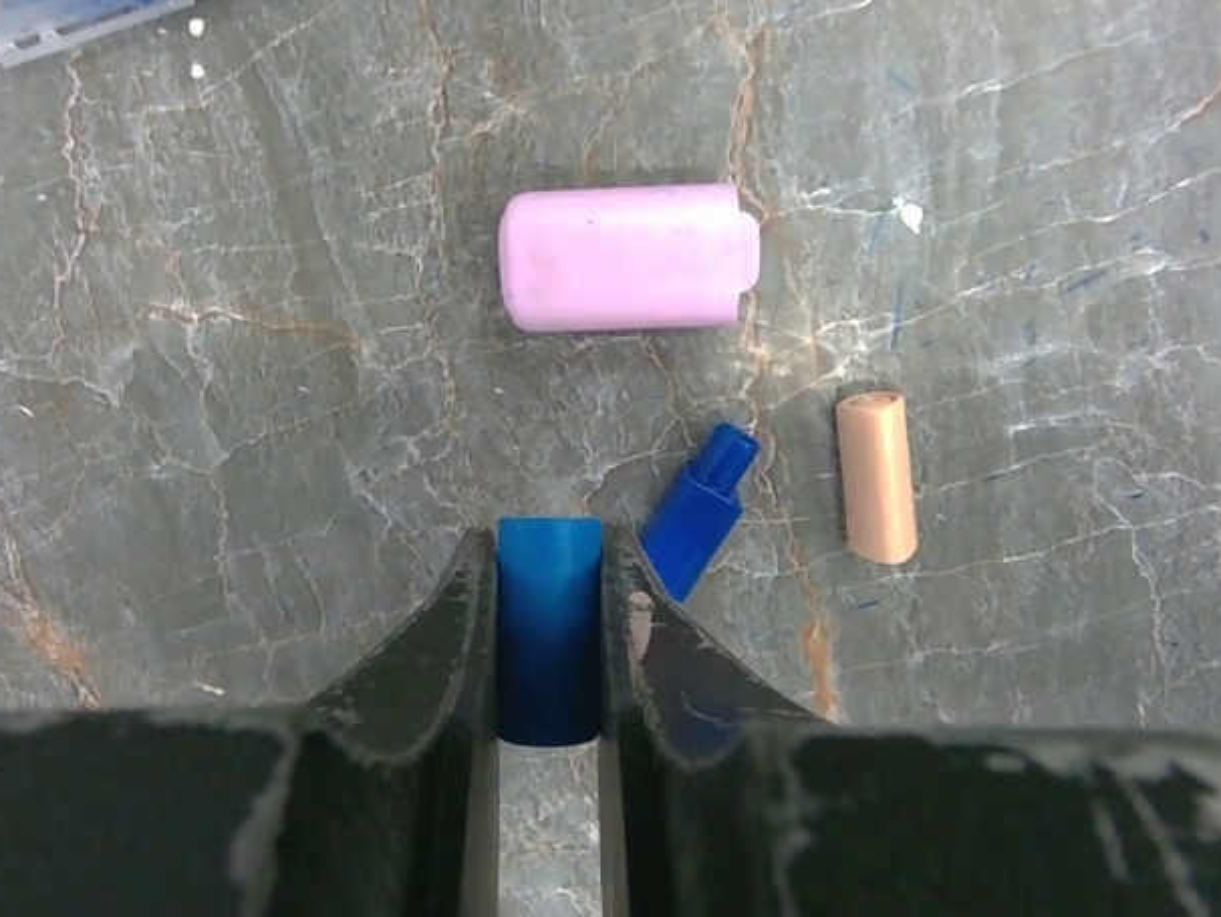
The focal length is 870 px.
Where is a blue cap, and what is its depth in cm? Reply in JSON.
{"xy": [698, 512], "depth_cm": 16.1}
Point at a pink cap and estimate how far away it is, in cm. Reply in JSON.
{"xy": [619, 256], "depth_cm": 14.2}
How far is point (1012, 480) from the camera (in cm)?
16.6
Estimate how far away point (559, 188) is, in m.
0.16
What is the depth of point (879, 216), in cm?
15.5
